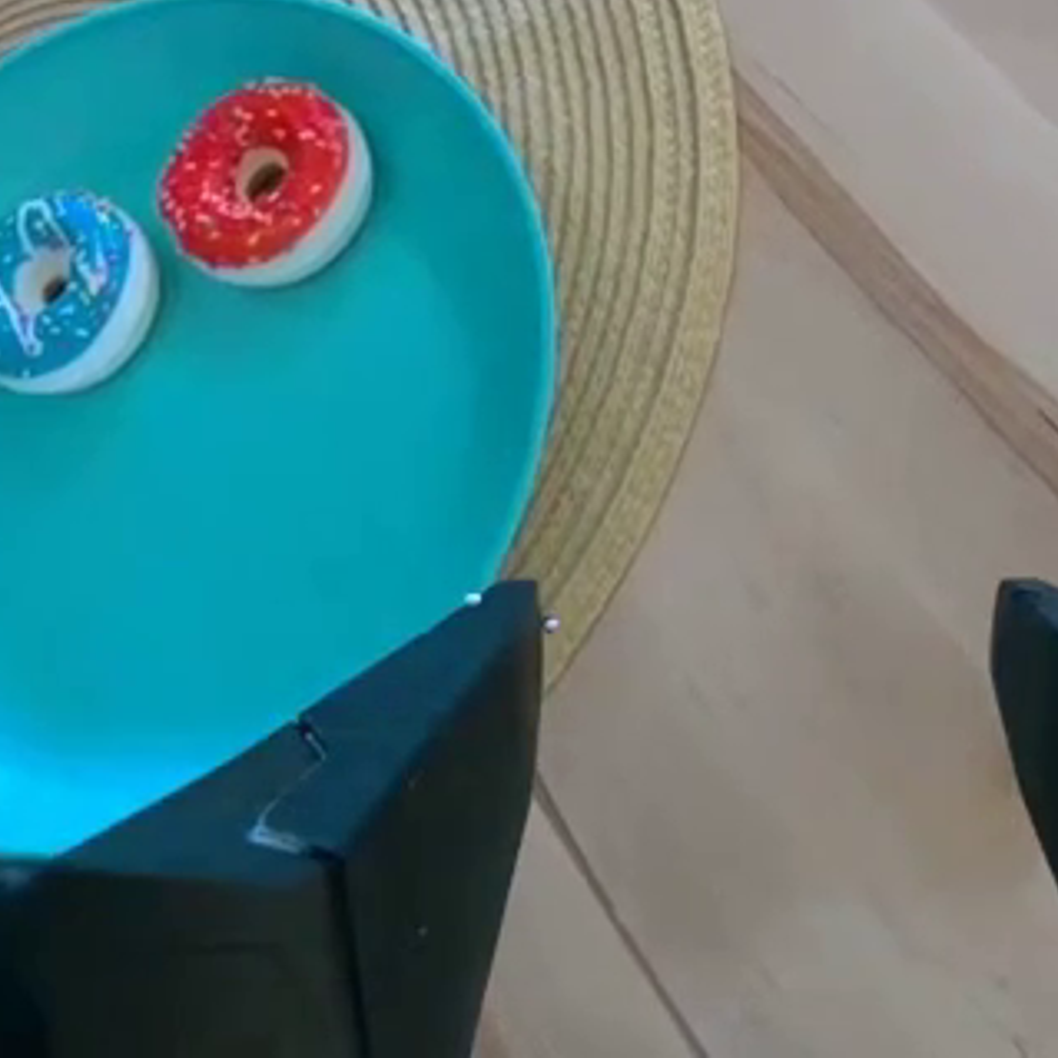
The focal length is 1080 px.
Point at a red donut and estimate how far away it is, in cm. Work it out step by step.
Pixel: (263, 197)
Edges: (203, 267), (333, 104)
Apparent size = √((333 − 203)² + (267 − 104)²) = 208 px
True size ≈ 4.7 cm
Distance = focal length × true size ÷ apparent size = 1080 × 4.7 ÷ 208 = 24.4 cm
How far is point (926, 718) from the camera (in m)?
0.209
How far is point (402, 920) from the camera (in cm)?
6.7
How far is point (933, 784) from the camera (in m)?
0.205
